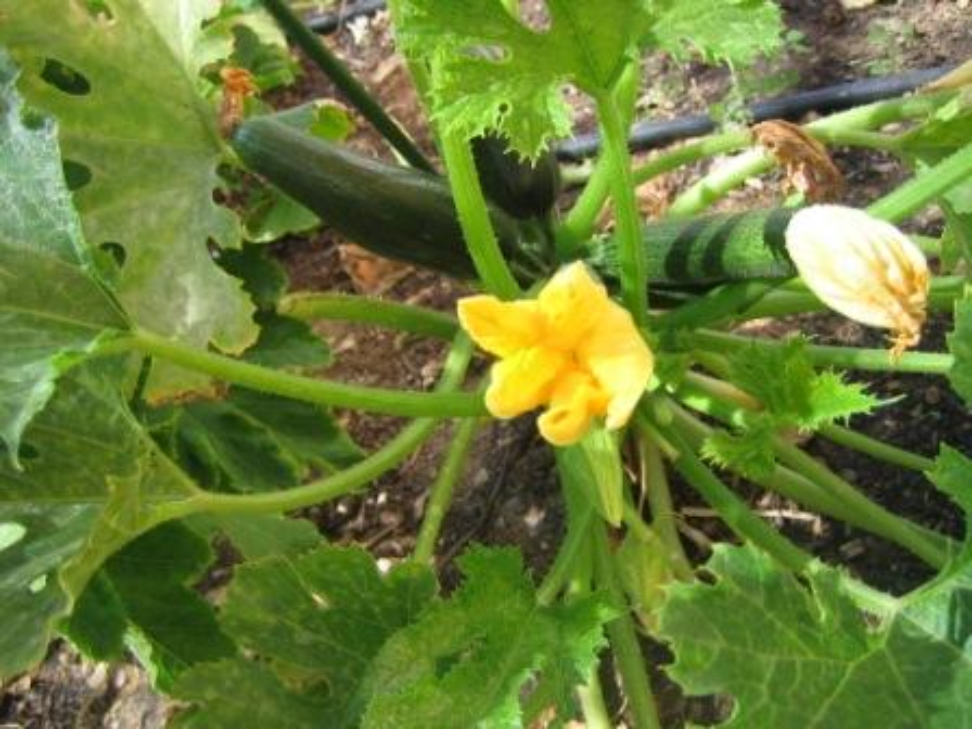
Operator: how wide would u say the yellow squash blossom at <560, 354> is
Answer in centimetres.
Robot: I'd estimate 10.4 centimetres.
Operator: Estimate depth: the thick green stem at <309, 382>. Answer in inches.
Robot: Approximately 49.0 inches.
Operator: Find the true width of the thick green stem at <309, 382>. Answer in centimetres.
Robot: Roughly 1.3 centimetres.
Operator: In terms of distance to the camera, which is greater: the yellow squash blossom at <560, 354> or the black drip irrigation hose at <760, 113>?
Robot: the black drip irrigation hose
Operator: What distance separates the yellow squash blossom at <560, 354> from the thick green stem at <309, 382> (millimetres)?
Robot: About 211 millimetres apart.
